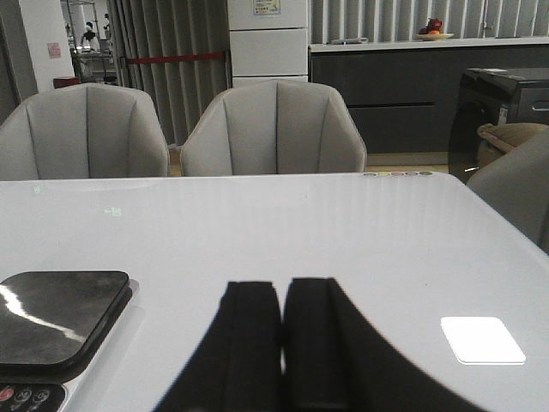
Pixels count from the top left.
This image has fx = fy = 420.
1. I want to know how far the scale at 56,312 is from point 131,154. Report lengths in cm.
78.9 centimeters.
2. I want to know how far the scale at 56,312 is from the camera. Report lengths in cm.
39.3 centimeters.
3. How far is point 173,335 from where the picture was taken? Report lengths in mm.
414 millimeters.
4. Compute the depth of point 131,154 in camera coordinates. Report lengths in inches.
44.5 inches.
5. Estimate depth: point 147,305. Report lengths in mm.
462 millimeters.
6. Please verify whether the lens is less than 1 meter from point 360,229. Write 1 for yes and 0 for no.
1
